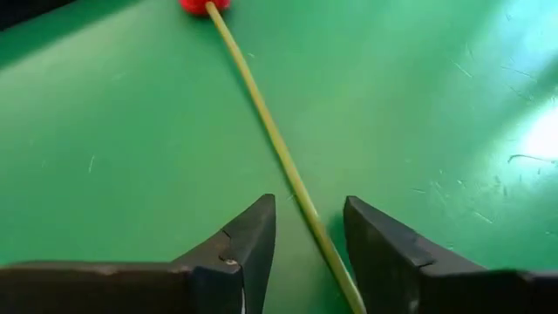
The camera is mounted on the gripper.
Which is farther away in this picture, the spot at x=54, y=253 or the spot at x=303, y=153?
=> the spot at x=303, y=153
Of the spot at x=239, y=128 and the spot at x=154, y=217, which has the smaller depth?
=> the spot at x=154, y=217
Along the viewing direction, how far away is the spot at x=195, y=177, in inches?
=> roughly 4.4 inches
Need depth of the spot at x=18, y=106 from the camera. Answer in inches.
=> roughly 4.6 inches
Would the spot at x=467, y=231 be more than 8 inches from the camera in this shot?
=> no
